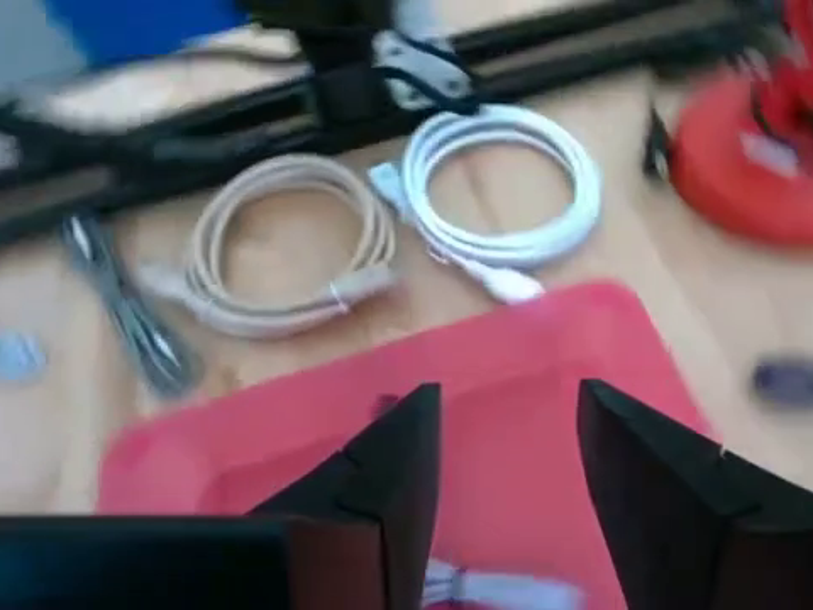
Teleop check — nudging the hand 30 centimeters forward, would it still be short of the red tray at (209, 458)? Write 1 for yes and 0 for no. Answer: 0
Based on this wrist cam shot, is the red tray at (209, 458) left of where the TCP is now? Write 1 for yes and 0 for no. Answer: 1
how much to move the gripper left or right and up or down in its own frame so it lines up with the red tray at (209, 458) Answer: left by 13.7 centimeters and down by 11.5 centimeters
